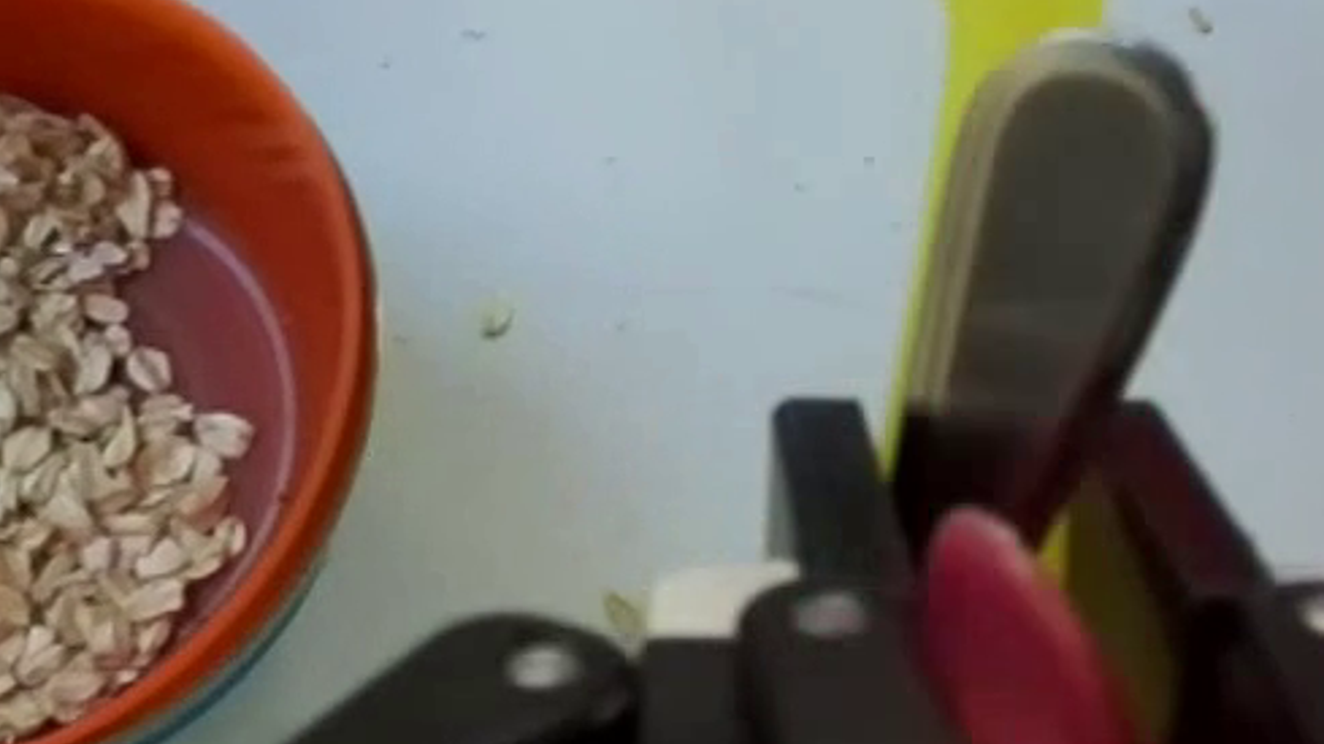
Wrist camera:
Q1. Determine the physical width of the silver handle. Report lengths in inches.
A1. 0.7

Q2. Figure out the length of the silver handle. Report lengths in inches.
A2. 1.5

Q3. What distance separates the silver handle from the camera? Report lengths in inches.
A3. 5.9

